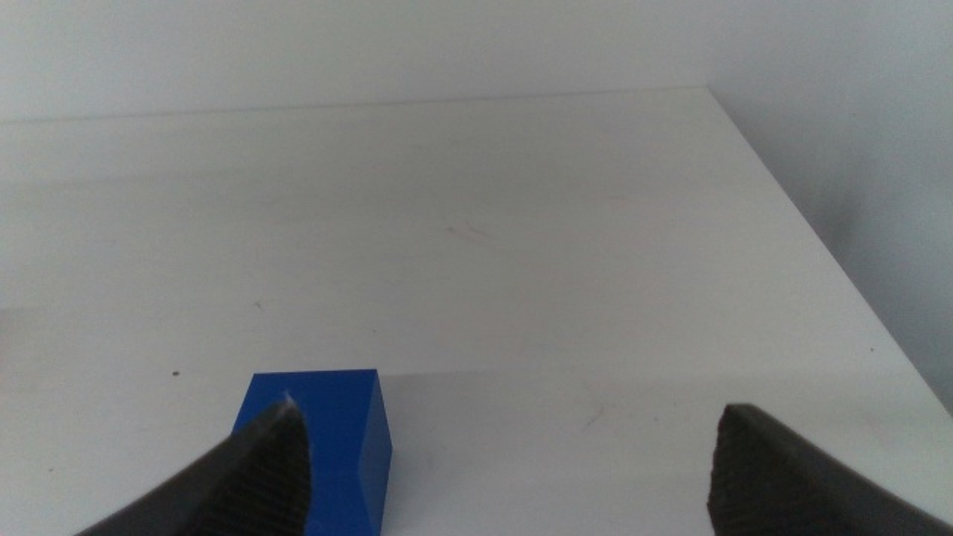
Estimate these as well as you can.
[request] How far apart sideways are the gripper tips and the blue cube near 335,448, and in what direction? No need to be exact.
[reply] 2 in to the left or so.
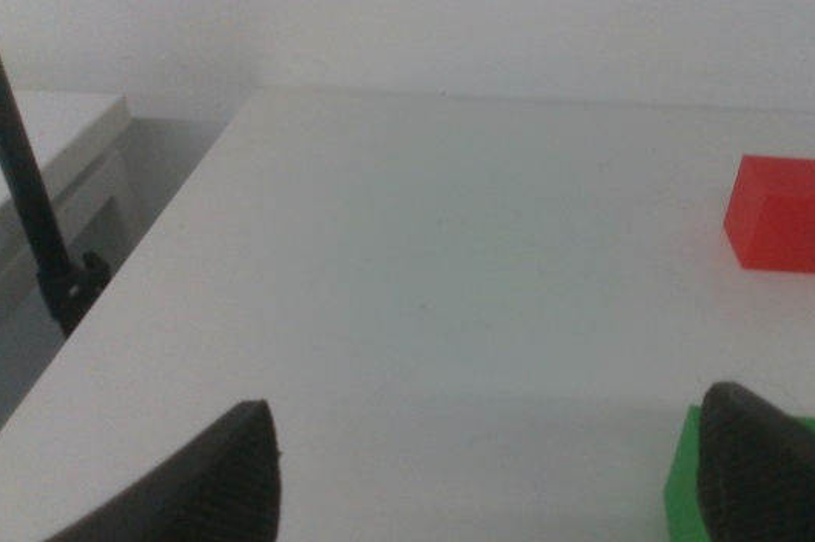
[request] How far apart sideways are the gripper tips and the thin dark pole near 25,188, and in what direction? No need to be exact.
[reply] 11 in to the left or so.
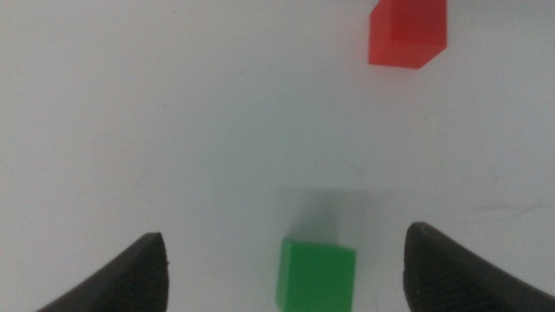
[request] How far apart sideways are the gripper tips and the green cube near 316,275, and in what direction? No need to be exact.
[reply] 1 in to the right or so.
